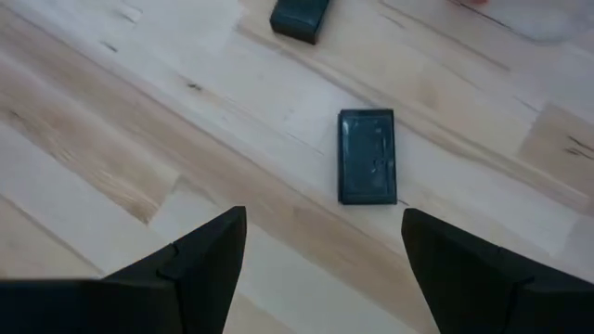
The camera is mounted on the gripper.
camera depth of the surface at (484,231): 19.8 cm.
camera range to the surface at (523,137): 20.2 cm.
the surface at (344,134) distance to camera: 19.5 cm.
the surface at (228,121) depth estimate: 22.0 cm.
